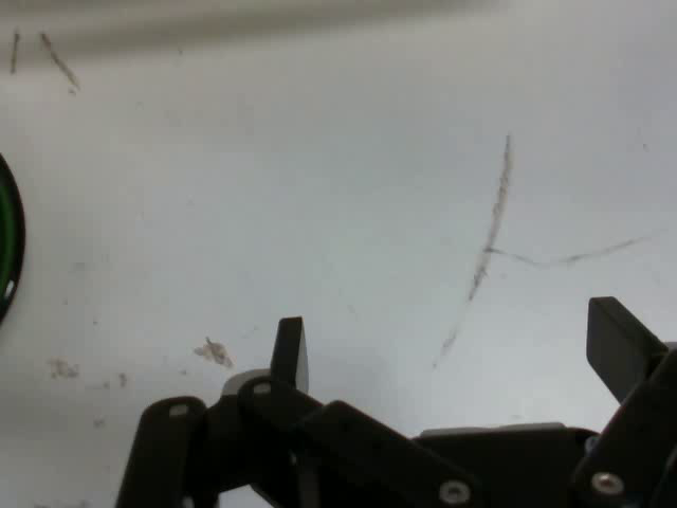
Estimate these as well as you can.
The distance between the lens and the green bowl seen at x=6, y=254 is 30.8 centimeters.
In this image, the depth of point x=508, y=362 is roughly 32.8 centimeters.
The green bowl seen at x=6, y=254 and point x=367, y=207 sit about 17.9 centimeters from each other.
